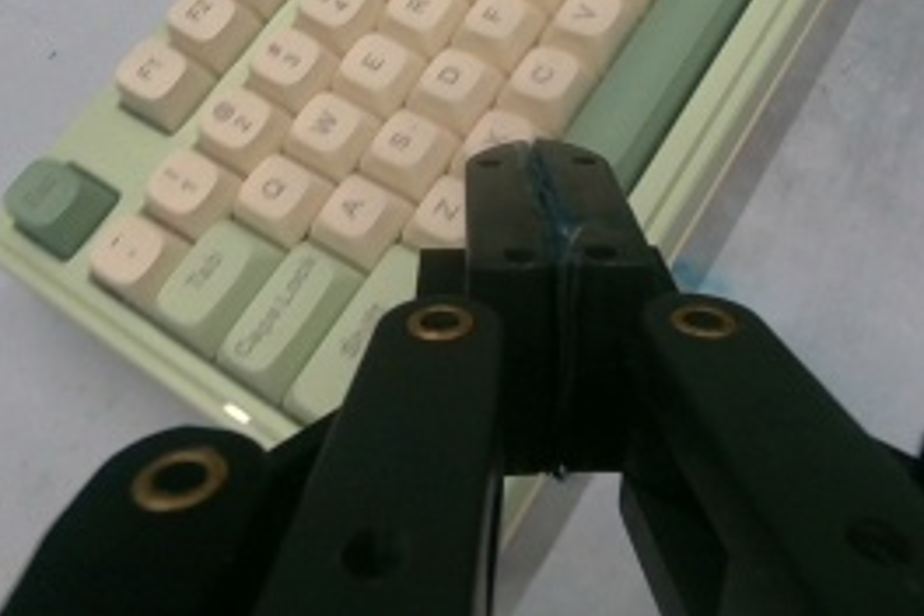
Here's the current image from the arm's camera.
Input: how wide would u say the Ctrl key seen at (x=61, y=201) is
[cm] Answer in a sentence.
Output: Edge to edge, the Ctrl key seen at (x=61, y=201) spans 1.9 centimeters.
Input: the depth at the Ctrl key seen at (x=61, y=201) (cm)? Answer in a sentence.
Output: The estimated depth of the Ctrl key seen at (x=61, y=201) from the camera is 17.0 centimeters.
